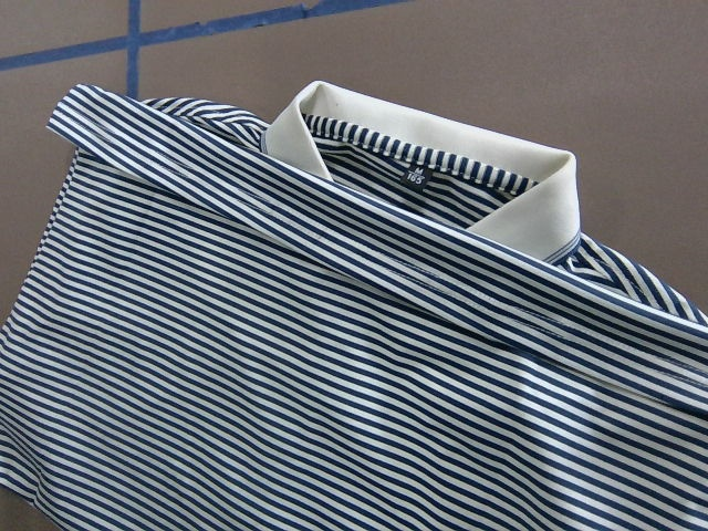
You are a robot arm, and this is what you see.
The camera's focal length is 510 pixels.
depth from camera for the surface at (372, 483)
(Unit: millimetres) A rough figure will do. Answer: 267
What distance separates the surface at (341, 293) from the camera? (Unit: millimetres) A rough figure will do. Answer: 280
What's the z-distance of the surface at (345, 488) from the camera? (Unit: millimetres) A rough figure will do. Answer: 271
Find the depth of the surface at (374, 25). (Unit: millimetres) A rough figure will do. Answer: 312
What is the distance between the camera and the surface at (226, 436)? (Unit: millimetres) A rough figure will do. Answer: 292
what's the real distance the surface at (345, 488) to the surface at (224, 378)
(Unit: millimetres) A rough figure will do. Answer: 91
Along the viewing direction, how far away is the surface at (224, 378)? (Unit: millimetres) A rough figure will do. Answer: 294
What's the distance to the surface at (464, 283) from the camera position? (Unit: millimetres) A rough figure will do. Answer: 261
